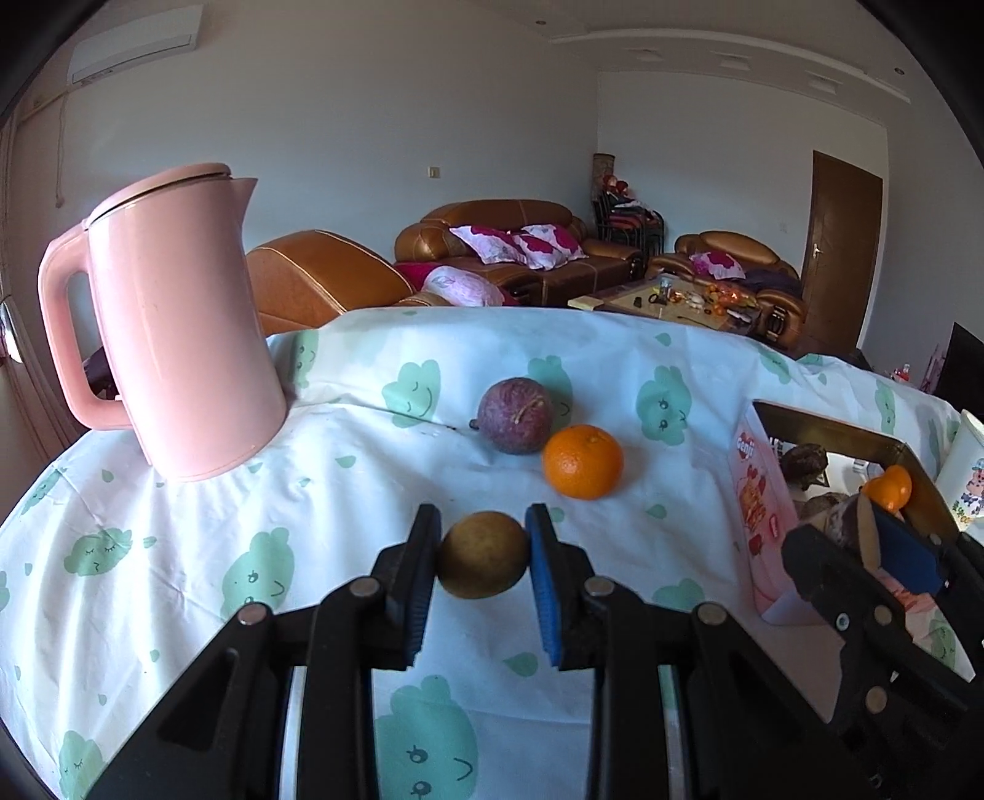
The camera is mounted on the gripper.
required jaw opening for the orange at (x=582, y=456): 5cm
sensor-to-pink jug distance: 16cm
